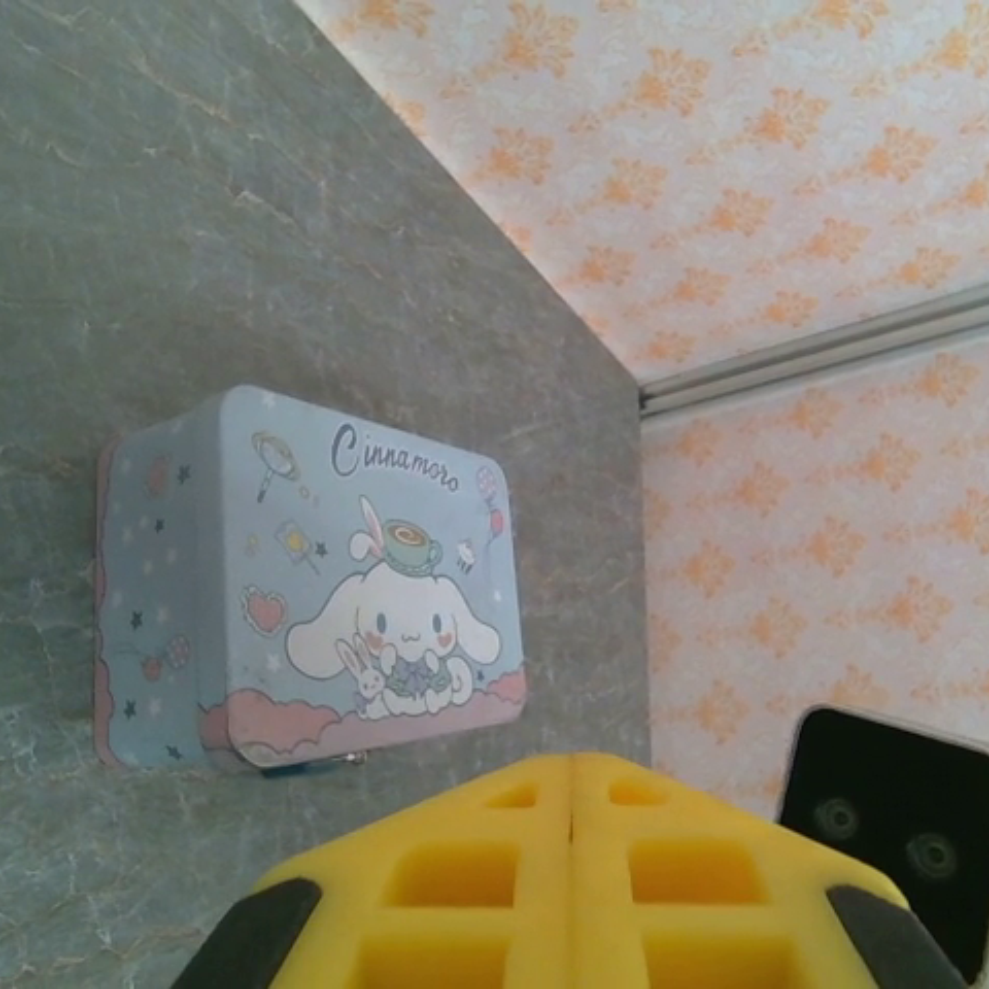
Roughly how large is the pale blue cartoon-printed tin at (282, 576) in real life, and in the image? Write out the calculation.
Real size ≈ 18.1 cm
Edges: (97, 576), (514, 576)
Size in the image = 514 − 97 = 417 px
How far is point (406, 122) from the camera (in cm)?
57.7
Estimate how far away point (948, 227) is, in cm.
68.0
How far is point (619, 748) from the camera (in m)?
0.636
